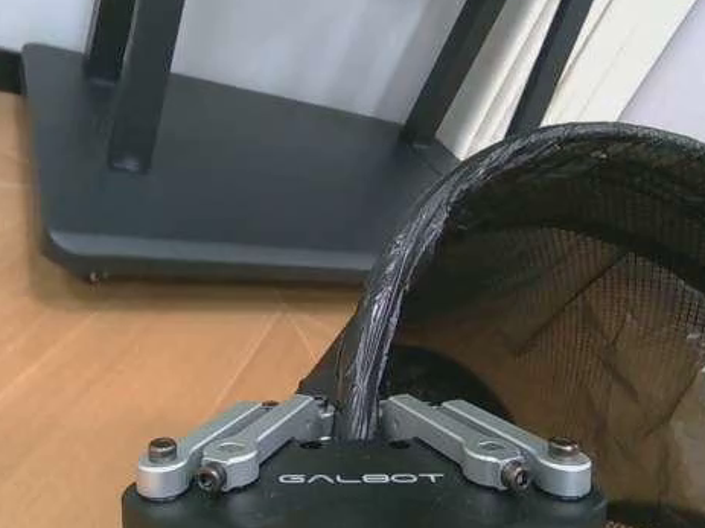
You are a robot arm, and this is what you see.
depth at the spot at pixel 675,15 (centimetres) = 112.8
distance from the spot at pixel 70,516 to the spot at pixel 675,15 (centimetres) = 124.4
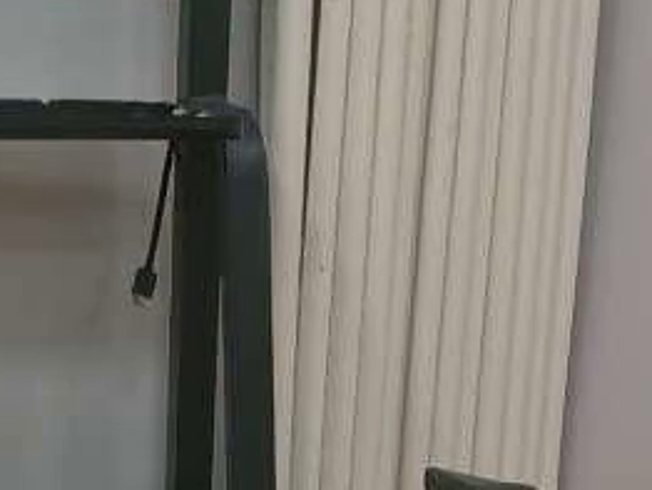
depth at the spot at pixel 195,414 (centimetres) = 96.9
distance from the spot at pixel 586,486 to the spot at pixel 317,434 (centimetres) = 35.6
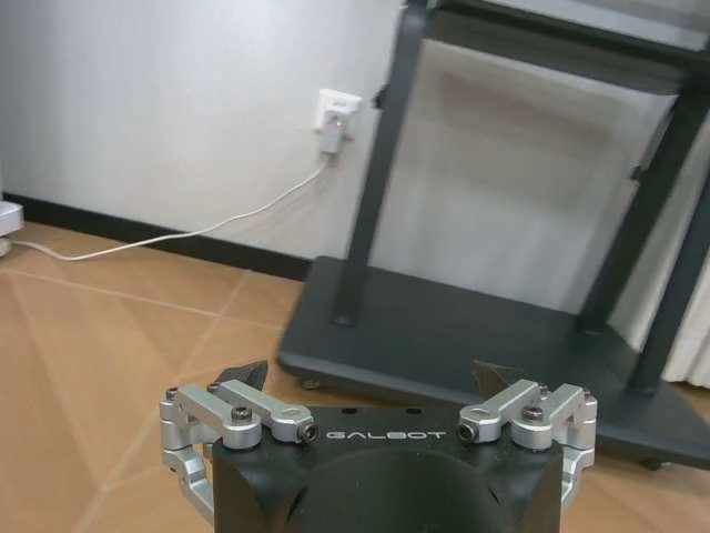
depth at the spot at pixel 679,361 (centimetres) = 92.3
distance from the spot at pixel 475,132 to the spot at pixel 559,280 (centimetres) = 40.7
